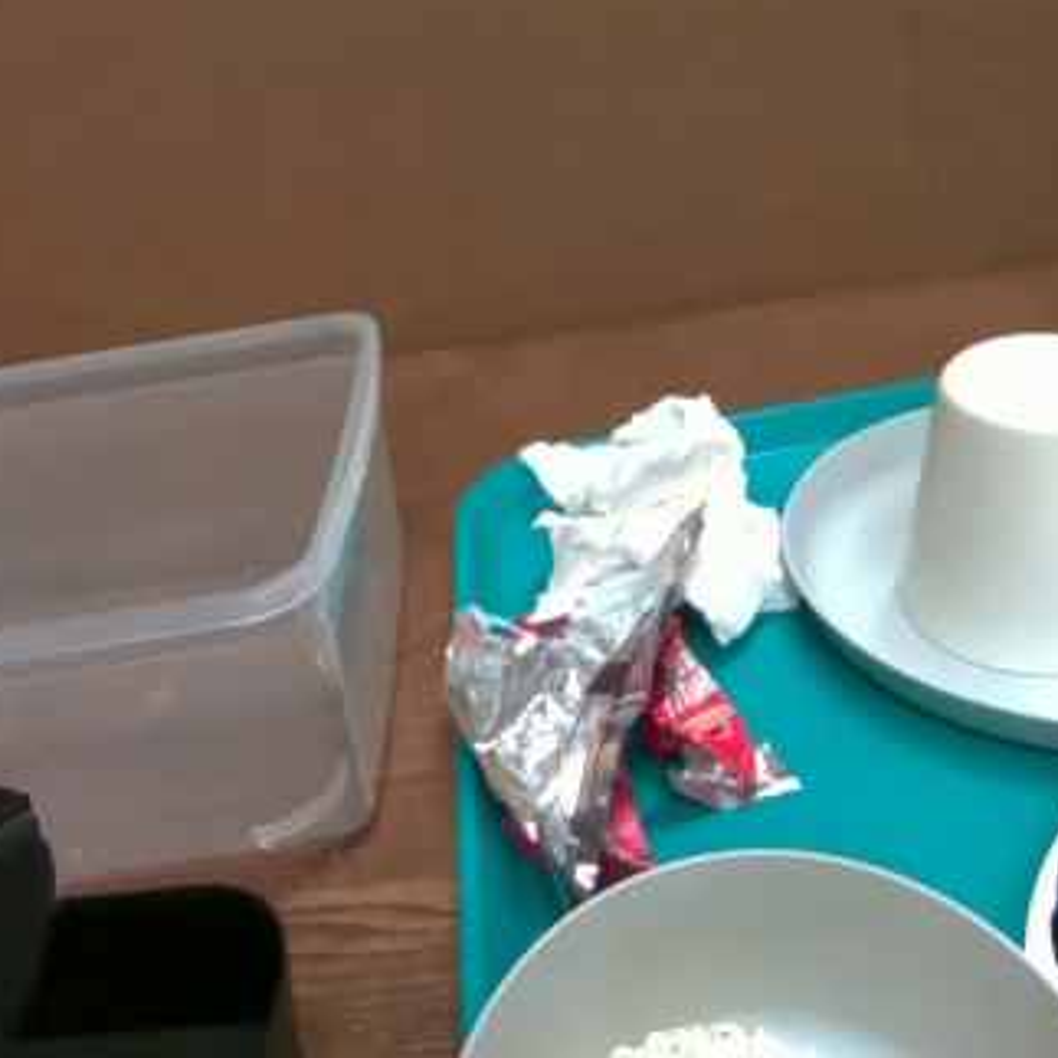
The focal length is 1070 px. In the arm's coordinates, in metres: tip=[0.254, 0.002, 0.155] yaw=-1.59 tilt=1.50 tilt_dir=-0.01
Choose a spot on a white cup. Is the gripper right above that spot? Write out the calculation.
White cup: pixel (1030, 571)
Spot straight below the gripper: below the image
Gap right in the image: about 0.122 m
Gap up in the image: about 0.185 m
Image right, in the arm's axes = (cos(yaw), sin(yaw)) = (cos(-1.59), sin(-1.59)) = (-0.019, -1.000)
Image up, in the arm's axes = (-sin(yaw), cos(yaw)) = (1.000, -0.019)
Move = gap right * image right + gap up * image up = 0.122 * (-0.019, -1.000) + 0.185 * (1.000, -0.019) = (0.183, -0.126) m
New position = tip + move = (0.254, 0.002) + (0.183, -0.126) = (0.437, -0.124) m
Distance to move = sqrt(0.183^2 + (-0.126)^2) = 0.222 m
Lined up (within 0.02 m)? 0.222 >= 0.02, so no
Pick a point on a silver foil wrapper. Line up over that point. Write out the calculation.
Silver foil wrapper: pixel (548, 679)
Spot straight below the gripper: below the image
Gap right in the image: about -0.018 m
Gap up in the image: about 0.159 m
Image right, in the arm's axes = (cos(yaw), sin(yaw)) = (cos(-1.59), sin(-1.59)) = (-0.019, -1.000)
Image up, in the arm's axes = (-sin(yaw), cos(yaw)) = (1.000, -0.019)
Move = gap right * image right + gap up * image up = -0.018 * (-0.019, -1.000) + 0.159 * (1.000, -0.019) = (0.159, 0.015) m
New position = tip + move = (0.254, 0.002) + (0.159, 0.015) = (0.413, 0.017) m
Distance to move = sqrt(0.159^2 + 0.015^2) = 0.160 m
Already lined up (within 0.02 m)? 0.160 >= 0.02, so no
